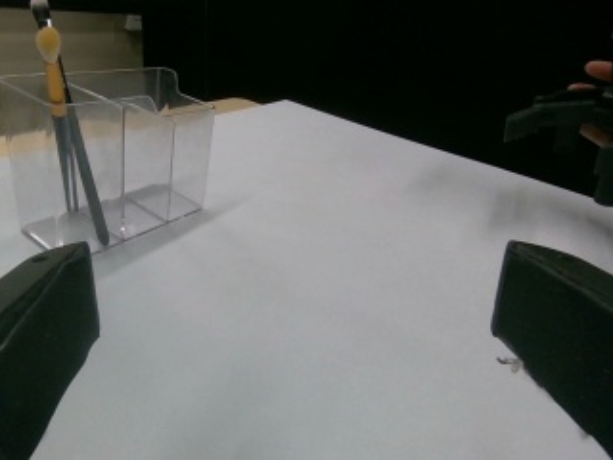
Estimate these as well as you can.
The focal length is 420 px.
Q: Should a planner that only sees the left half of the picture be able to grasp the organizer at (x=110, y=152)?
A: Yes
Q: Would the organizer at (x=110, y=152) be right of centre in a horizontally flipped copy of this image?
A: Yes
